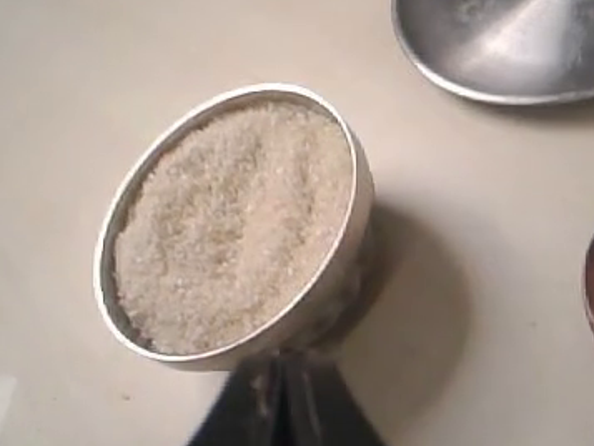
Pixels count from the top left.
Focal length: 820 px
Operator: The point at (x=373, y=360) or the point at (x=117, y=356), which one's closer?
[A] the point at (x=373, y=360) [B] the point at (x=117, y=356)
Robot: A
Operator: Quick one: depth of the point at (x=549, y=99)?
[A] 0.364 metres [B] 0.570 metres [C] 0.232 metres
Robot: A
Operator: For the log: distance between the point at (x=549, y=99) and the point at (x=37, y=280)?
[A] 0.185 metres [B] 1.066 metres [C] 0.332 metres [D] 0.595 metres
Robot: C
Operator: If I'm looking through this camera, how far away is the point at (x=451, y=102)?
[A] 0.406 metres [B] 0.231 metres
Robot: A
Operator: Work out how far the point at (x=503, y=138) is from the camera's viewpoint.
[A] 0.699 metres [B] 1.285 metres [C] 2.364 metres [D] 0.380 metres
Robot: D
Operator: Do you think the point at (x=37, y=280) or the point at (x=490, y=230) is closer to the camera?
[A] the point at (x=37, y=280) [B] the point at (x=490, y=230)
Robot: B
